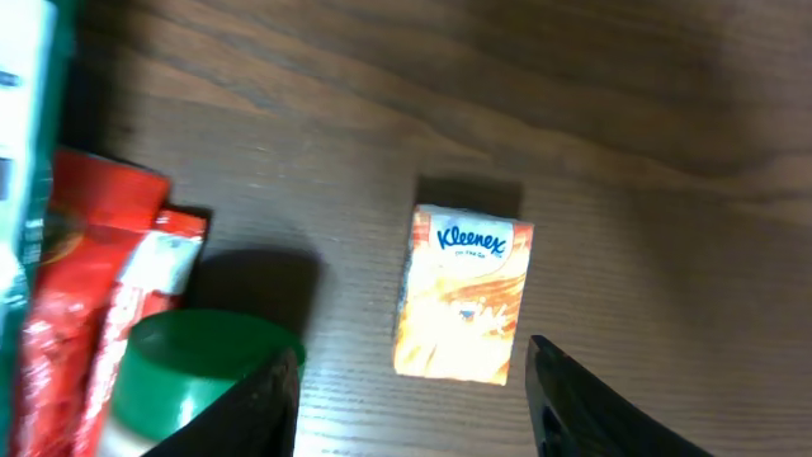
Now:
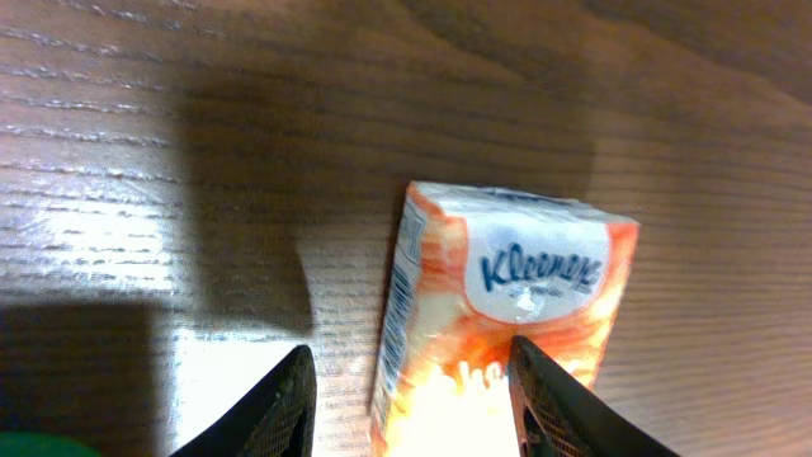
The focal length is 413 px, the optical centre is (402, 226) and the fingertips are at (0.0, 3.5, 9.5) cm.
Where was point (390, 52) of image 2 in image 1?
[423, 146]
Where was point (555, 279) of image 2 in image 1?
[479, 247]
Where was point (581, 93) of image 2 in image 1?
[524, 166]
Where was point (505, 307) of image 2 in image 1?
[454, 262]
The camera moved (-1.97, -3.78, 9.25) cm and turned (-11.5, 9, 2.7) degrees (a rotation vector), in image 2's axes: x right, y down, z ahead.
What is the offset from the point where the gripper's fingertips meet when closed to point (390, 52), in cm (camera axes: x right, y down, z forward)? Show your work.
In image 1: (423, 146)
Lens distortion: small
Corrected for the turn = (423, 146) rotated by (11.5, -9, -2.7) degrees = (351, 55)
Shift in x = 351 − 390 = -39 px
Pixels from centre = 351 − 402 = -51 px
Depth = (focal length × move right − pixels from centre × move ahead) / shift = (413 × (-1.97) − (-51) × 9.25) / (-39) = (-813.61 − (-471.75)) / (-39) = -341.86 / (-39) = 8.8 cm
Right of the camera = (x − centre x) × depth / focal length = (390 − 402) × 8.8 / 413 = -0.3 cm
Down from the camera = (y − centre y) × depth / focal length = (52 − 226) × 8.8 / 413 = -3.7 cm
From the fingertips = (right, down, depth) − fingertips = (-0.3, -3.7, 8.8) − (0.0, 3.5, 9.5) = (-0.3, -7.2, -0.7) cm
Would closing now pinch that exact spot? no
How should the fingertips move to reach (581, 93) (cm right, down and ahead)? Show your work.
In image 1: (524, 166)
Lens distortion: small
Corrected for the turn = (524, 166) rotated by (11.5, -9, -2.7) degrees = (455, 77)
Shift in x = 455 − 581 = -126 px
Pixels from centre = 455 − 402 = 53 px
Depth = (focal length × move right − pixels from centre × move ahead) / shift = (413 × (-1.97) − 53 × 9.25) / (-126) = (-813.61 − 490.25) / (-126) = -1303.86 / (-126) = 10.3 cm
Right of the camera = (x − centre x) × depth / focal length = (581 − 402) × 10.3 / 413 = 4.5 cm
Down from the camera = (y − centre y) × depth / focal length = (93 − 226) × 10.3 / 413 = -3.3 cm
From the fingertips = (right, down, depth) − fingertips = (4.5, -3.3, 10.3) − (0.0, 3.5, 9.5) = (4.5, -6.8, 0.8) cm
Would closing now pinch that exact spot? no
